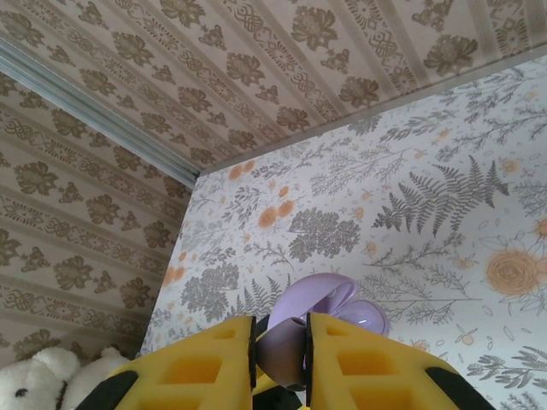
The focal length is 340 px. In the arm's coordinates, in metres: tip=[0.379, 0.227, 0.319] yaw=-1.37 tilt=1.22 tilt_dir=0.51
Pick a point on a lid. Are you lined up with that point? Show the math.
Lid: pixel (321, 292)
Going straight down, the gripper lands at: (280, 331)
Offset right in the picture: about -0.011 m, after correcting for the viewing angle (in raw pixels, the point is right of the landing spot)
Offset up in the picture: about 0.030 m
Picture right, in the arm's axes = (cos(yaw), sin(yaw)) = (cos(-1.37), sin(-1.37)) = (0.199, -0.980)
Picture up, in the arm's axes = (-sin(yaw), cos(yaw)) = (0.980, 0.199)
Move = offset right * picture right + offset up * picture up = -0.011 * (0.199, -0.980) + 0.030 * (0.980, 0.199) = (0.027, 0.017) m
New position = tip + move = (0.379, 0.227) + (0.027, 0.017) = (0.406, 0.244) m
Length of the move = sqrt(0.027^2 + 0.017^2) = 0.032 m
Lined up (within 0.02 m)? 0.032 >= 0.02, so no
